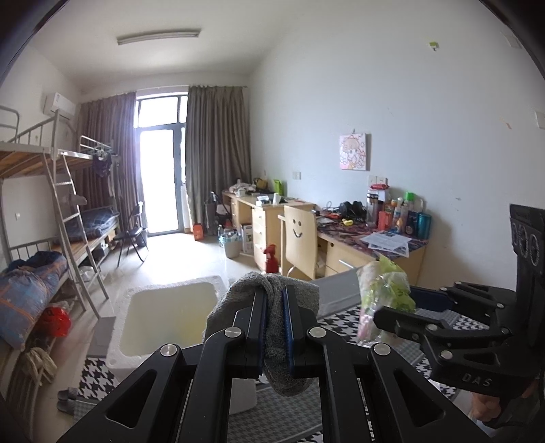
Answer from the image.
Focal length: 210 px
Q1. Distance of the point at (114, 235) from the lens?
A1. about 2622 millimeters

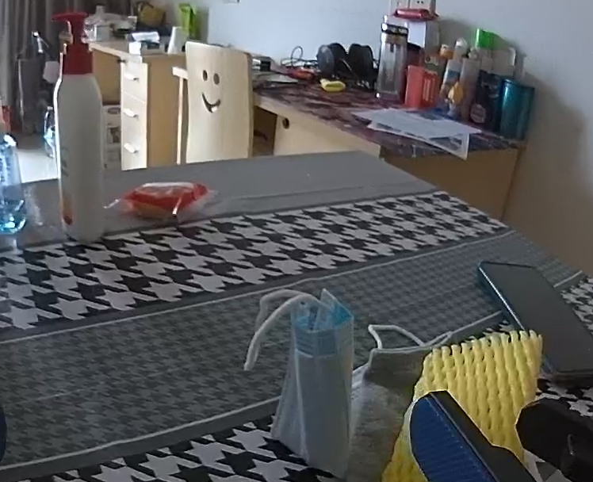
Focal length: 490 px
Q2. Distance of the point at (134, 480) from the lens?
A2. about 208 millimeters

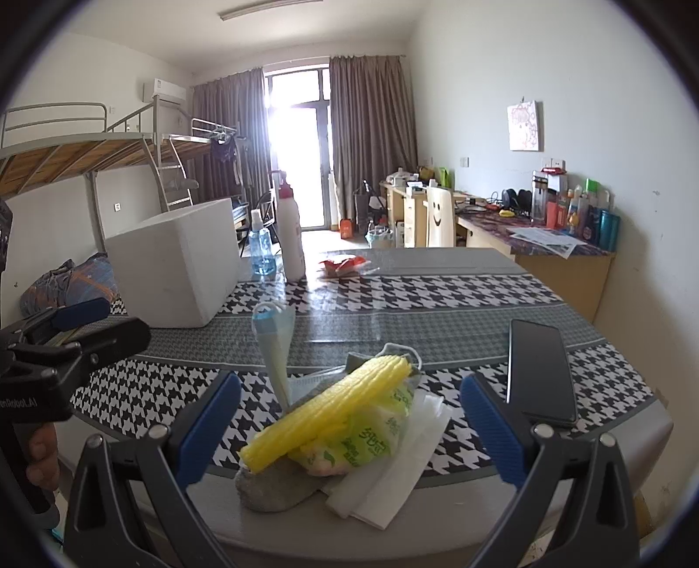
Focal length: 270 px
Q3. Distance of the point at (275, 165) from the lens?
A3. about 3533 millimeters

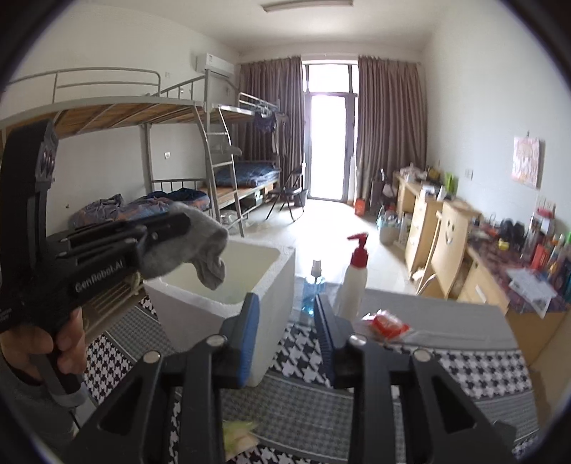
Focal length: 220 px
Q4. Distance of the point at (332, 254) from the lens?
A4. about 2215 millimeters

